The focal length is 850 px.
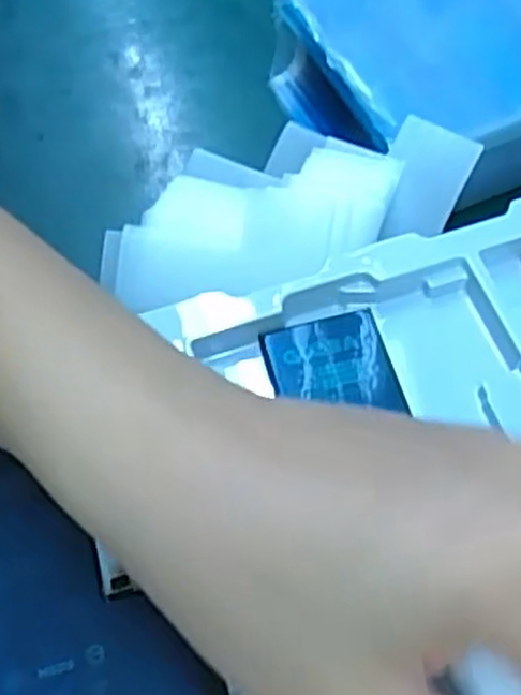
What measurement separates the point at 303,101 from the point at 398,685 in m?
0.33

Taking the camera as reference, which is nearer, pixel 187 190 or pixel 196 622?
pixel 196 622

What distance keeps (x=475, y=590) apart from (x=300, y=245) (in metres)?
0.21

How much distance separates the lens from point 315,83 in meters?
0.43

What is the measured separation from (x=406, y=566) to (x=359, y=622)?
0.049 feet

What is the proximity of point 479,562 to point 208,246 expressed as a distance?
0.23m

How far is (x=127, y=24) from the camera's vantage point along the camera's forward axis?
1.505 ft

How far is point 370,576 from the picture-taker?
15.6cm

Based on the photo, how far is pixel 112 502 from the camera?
17.7 cm

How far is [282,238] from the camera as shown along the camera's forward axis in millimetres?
345

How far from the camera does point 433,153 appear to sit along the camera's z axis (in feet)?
1.13

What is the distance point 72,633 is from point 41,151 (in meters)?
0.26

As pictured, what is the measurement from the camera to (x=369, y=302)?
0.29 metres

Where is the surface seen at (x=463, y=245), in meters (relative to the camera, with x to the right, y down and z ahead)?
(0.070, -0.035, 0.287)

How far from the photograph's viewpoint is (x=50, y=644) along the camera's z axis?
235mm

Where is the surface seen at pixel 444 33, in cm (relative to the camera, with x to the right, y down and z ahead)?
(8.5, -14.3, 38.6)

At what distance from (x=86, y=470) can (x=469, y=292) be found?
0.16 metres

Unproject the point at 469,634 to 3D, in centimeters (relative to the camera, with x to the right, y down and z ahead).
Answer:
(4.0, 5.4, 15.6)

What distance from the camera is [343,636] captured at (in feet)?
0.53

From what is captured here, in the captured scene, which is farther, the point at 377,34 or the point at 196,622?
the point at 377,34
